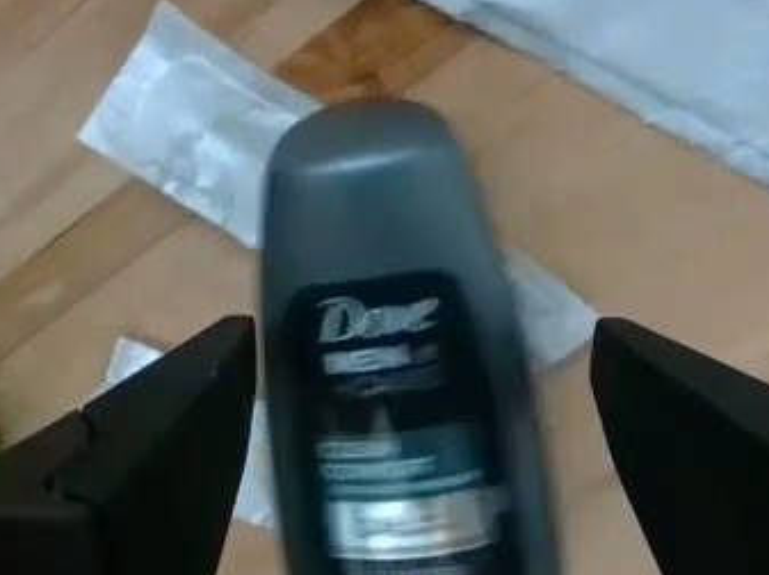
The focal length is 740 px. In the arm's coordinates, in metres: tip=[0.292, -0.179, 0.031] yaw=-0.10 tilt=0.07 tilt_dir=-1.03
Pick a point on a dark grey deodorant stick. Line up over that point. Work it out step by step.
Dark grey deodorant stick: pixel (400, 393)
Spot straight below the gripper: (418, 349)
Gap right in the image ~ -0.002 m
Gap up in the image ~ -0.007 m
Image right, in the arm's axes = (cos(yaw), sin(yaw)) = (cos(-0.10), sin(-0.10)) = (0.995, -0.100)
Image up, in the arm's axes = (-sin(yaw), cos(yaw)) = (0.100, 0.995)
Move = gap right * image right + gap up * image up = -0.002 * (0.995, -0.100) + (-0.007) * (0.100, 0.995) = (-0.003, -0.007) m
New position = tip + move = (0.292, -0.179) + (-0.003, -0.007) = (0.289, -0.186) m
Distance to move = sqrt((-0.003)**2 + (-0.007)**2) = 0.008 m
Lined up to begin with (within 0.02 m)? 0.008 < 0.02, so yes
